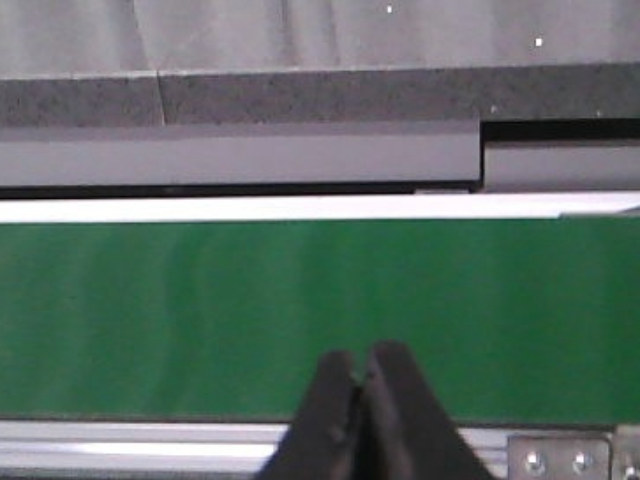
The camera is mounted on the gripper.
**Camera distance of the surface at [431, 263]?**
38.9 cm

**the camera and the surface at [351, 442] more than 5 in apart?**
no

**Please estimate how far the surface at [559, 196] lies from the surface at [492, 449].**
33.3 cm

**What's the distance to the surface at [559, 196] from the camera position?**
59.8 cm

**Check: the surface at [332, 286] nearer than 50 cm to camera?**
yes

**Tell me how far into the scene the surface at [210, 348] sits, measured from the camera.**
34.8 cm

